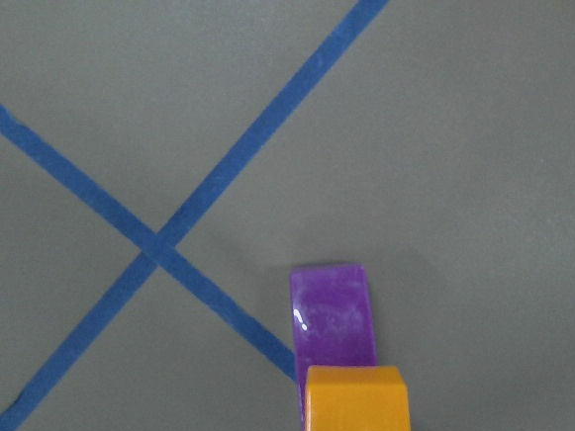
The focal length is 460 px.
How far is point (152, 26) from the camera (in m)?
0.199
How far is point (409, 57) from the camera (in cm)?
20.0
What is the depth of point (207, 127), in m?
0.201
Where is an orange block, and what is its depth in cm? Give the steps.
Pixel: (357, 405)
Edges: (306, 420), (409, 420)
Apparent size = 409 − 306 = 103 px
Actual size ≈ 3.1 cm
Depth = focal length × actual size ÷ apparent size = 460 × 3.1 ÷ 103 = 13.8 cm
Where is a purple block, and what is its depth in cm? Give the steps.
Pixel: (333, 328)
Edges: (295, 347), (375, 340)
Apparent size = √((375 − 295)² + (347 − 340)²) = 80 px
Actual size ≈ 3.2 cm
Depth = focal length × actual size ÷ apparent size = 460 × 3.2 ÷ 80 = 18.4 cm
